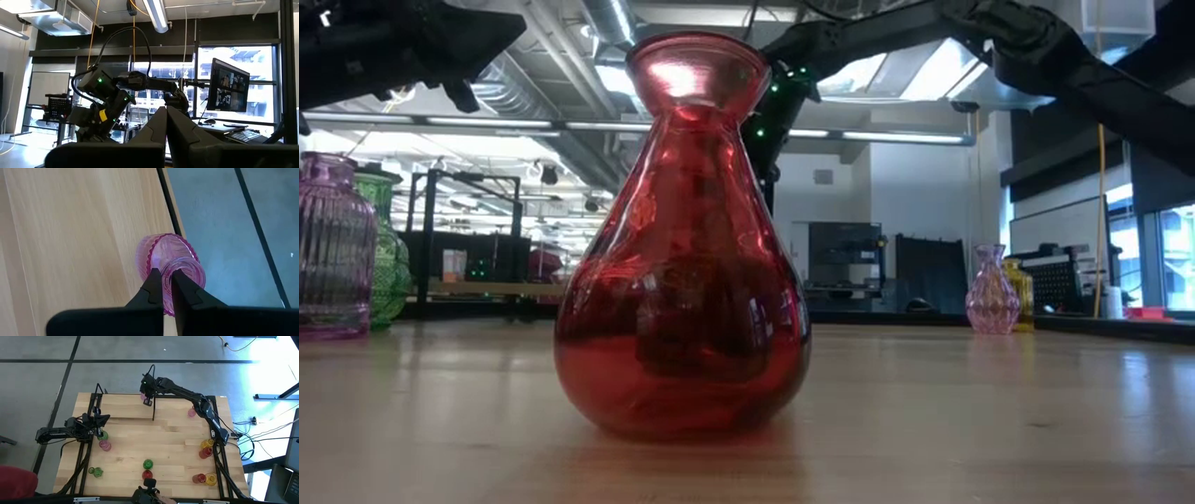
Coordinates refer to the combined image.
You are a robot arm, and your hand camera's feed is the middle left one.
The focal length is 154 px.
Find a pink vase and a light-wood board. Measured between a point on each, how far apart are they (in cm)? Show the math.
Pink vase: pixel (161, 256), depth ≈ 12.5 cm
Light-wood board: pixel (70, 238), depth ≈ 19.1 cm
Difference across the image ≈ 11.1 cm
Depth difference = 19.1 - 12.5 = 6.6 cm
Total distance = √(difference across the image² + depth difference²) = √(11.1² + 6.6²) = 12.9 cm
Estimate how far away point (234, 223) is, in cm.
130.1
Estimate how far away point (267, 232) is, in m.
1.375
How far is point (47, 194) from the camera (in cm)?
19.3
